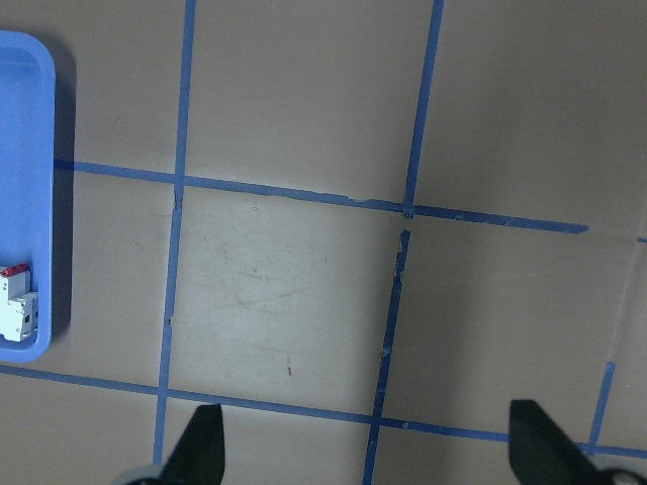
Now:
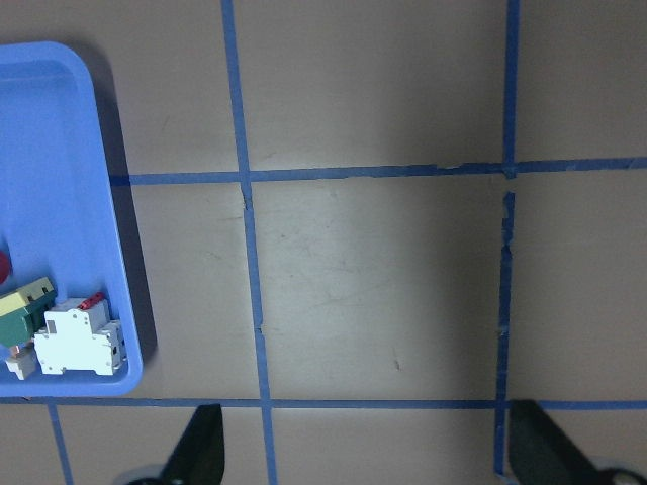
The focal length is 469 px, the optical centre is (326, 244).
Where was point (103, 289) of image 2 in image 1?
[29, 261]
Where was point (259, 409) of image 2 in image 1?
[155, 397]
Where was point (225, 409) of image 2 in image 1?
[124, 393]
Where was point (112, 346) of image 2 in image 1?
[25, 314]
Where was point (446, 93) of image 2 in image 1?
[361, 138]
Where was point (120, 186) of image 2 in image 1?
[64, 170]
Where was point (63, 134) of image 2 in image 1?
[20, 114]
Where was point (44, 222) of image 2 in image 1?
out of view
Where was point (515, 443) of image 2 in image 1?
on the gripper
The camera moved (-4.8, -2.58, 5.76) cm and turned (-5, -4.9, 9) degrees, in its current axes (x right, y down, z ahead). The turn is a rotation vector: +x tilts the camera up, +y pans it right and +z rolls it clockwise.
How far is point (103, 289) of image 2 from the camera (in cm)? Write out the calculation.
Same point in image 1: (29, 261)
Lens distortion: small
Corrected for the turn = (29, 261) rotated by (5, 4.9, -9) degrees = (86, 261)
Parallax in y = 261 − 289 = -28 px
Pixels from centre = 261 − 244 = 17 px
Depth = (focal length × move down − pixels from centre × move ahead) / parallax = (469 × (-2.58) − 17 × 5.76) / (-28) = (-1210.02 − 97.92) / (-28) = -1307.94 / (-28) = 46.7 cm
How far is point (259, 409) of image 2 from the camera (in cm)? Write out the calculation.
Same point in image 1: (155, 397)
Lens distortion: small
Corrected for the turn = (155, 397) rotated by (5, 4.9, -9) degrees = (224, 370)
Parallax in y = 370 − 409 = -39 px
Pixels from centre = 370 − 244 = 126 px
Depth = (focal length × move down − pixels from centre × move ahead) / parallax = (469 × (-2.58) − 126 × 5.76) / (-39) = (-1210.02 − 725.76) / (-39) = -1935.78 / (-39) = 49.6 cm
